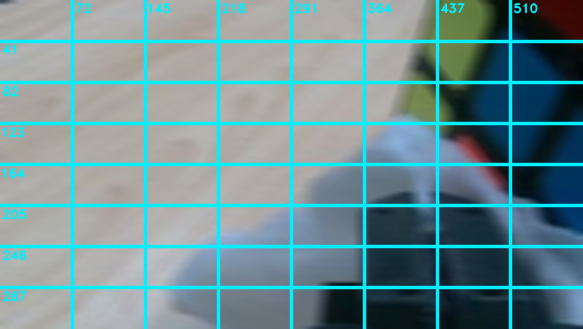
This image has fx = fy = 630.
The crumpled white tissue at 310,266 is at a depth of 132 mm.
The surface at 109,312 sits 230 mm from the camera.
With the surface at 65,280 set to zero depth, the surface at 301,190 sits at 52 mm.
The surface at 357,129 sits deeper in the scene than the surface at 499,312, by 255 mm.
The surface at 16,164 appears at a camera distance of 279 mm.
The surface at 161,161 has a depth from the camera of 291 mm.
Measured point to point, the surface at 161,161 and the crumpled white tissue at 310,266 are 172 mm apart.
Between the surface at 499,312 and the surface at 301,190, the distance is 218 mm.
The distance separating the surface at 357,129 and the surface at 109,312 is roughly 157 mm.
